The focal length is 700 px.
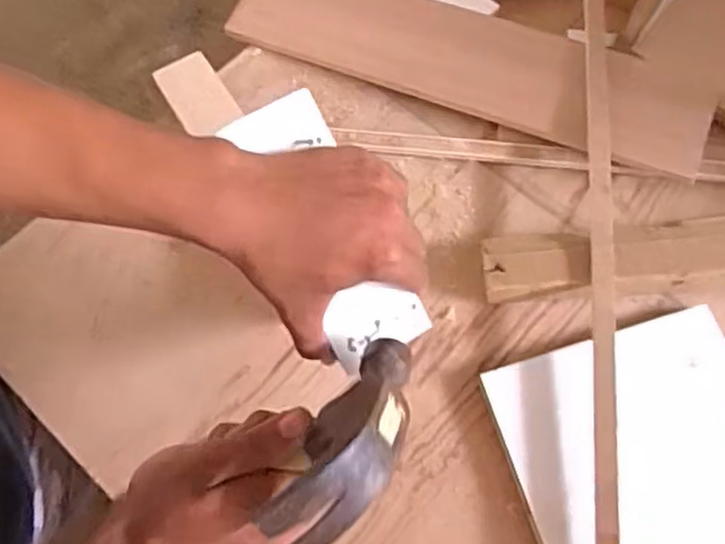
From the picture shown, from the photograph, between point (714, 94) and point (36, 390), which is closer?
point (36, 390)

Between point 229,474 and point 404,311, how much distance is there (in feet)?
0.47

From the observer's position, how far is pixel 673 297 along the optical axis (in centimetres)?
60.5

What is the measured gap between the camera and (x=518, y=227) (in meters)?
0.64

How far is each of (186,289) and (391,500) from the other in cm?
25.1

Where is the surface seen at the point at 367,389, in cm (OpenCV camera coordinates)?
(0.3, 6.2, 38.8)

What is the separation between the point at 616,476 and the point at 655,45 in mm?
418

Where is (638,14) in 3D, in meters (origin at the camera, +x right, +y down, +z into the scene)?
(0.256, -0.239, 0.627)

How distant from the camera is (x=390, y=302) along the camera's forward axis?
442 millimetres

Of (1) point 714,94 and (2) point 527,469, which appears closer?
(2) point 527,469

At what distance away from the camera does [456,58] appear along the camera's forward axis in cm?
67.6

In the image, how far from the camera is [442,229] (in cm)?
63.5

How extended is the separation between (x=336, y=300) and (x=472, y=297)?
0.21m

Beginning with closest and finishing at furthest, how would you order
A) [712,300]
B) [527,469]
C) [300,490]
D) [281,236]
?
1. [300,490]
2. [281,236]
3. [527,469]
4. [712,300]

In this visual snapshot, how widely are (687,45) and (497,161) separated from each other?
229mm

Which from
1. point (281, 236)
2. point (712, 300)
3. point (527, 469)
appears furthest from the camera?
point (712, 300)

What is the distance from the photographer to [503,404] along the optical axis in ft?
1.85

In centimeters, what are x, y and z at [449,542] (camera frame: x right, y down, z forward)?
(6.6, 20.0, 54.1)

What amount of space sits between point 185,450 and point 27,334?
0.940 feet

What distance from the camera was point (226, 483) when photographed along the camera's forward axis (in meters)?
0.38

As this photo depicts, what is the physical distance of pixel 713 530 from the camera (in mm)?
524

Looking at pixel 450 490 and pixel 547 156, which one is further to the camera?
pixel 547 156

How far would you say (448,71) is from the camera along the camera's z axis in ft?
2.21
